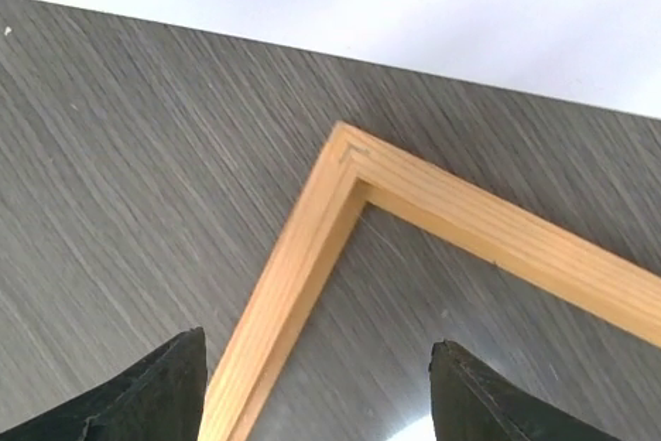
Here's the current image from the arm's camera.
How far is the white sheet near 636,24 from where the fingertips are, in cm?
about 16.2 centimetres
